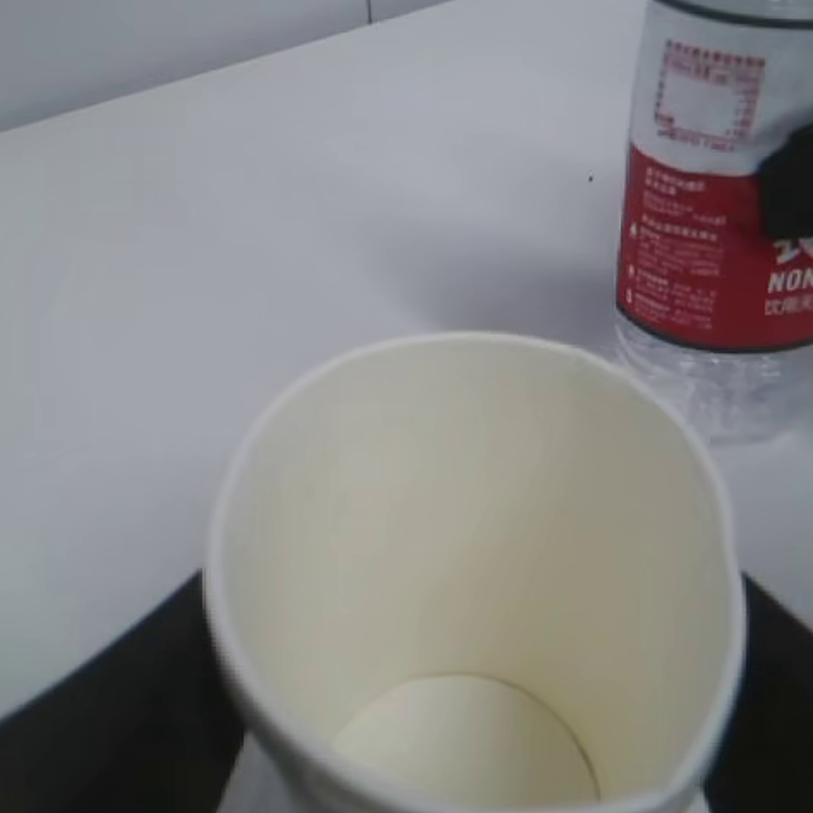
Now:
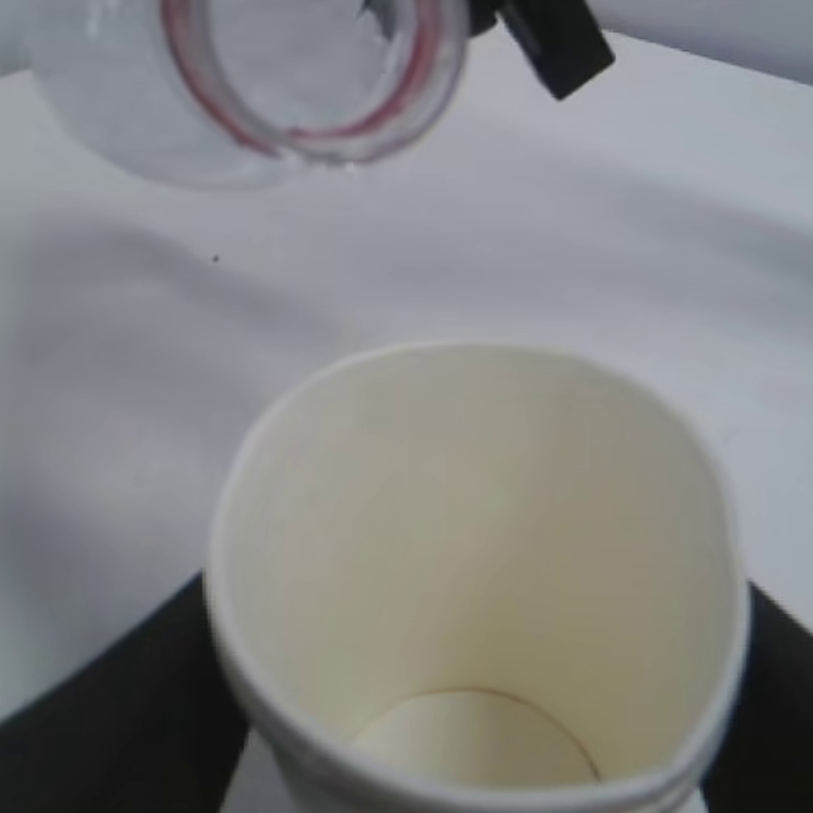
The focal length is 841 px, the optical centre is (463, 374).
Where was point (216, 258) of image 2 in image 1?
[591, 177]
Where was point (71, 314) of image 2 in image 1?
[465, 211]
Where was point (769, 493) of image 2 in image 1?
out of view
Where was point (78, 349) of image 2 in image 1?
[474, 239]
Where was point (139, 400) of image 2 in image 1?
[530, 285]
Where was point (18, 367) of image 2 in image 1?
[427, 249]
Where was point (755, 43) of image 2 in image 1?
out of view
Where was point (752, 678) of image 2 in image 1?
on the gripper
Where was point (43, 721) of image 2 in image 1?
on the gripper
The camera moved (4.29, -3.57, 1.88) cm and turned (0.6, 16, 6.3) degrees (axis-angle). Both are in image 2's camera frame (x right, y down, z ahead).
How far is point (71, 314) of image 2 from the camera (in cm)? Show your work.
In image 1: (465, 211)
Lens distortion: small
Without the rotation = (465, 211) rotated by (-0.6, -16, -6.3) degrees = (206, 228)
Parallax in x = 206 - 71 = 135 px
Pixels from centre = 206 - 463 = -257 px
Depth = (focal length * move right - pixels from centre * move ahead) / parallax = (841 * 4.29 - (-257) * 1.88) / 135 = (3607.89 - (-483.16)) / 135 = 4091.05 / 135 = 30.3 cm
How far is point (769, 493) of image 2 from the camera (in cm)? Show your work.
In image 1: out of view, so can't triangulate
Depth: about 27.8 cm
